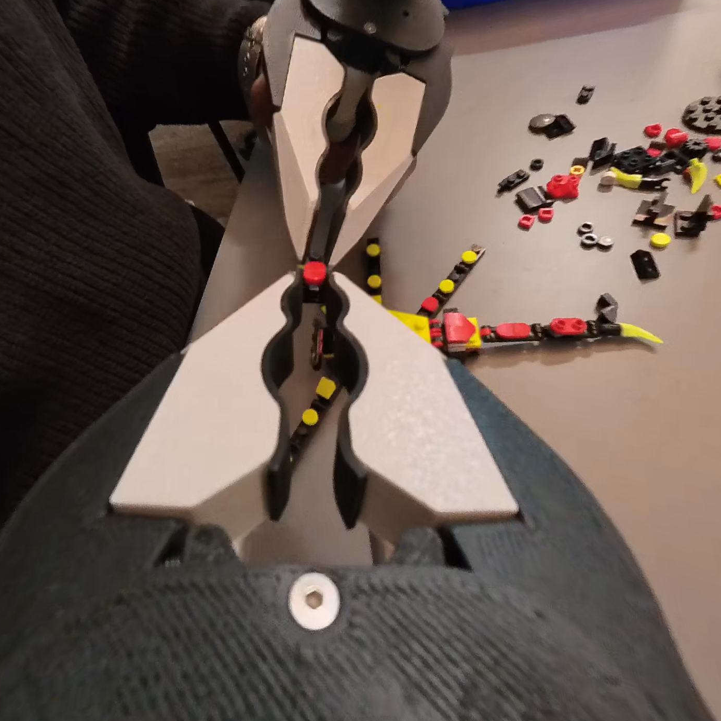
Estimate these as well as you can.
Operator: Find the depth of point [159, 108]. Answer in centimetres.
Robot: approximately 29.9 cm
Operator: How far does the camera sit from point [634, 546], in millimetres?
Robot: approximately 184 mm
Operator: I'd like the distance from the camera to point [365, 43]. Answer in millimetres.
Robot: approximately 180 mm
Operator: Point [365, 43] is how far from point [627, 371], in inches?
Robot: approximately 7.7 in
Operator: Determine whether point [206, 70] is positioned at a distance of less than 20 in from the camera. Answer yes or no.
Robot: yes
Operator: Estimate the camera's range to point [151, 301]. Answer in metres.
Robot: approximately 0.222 m
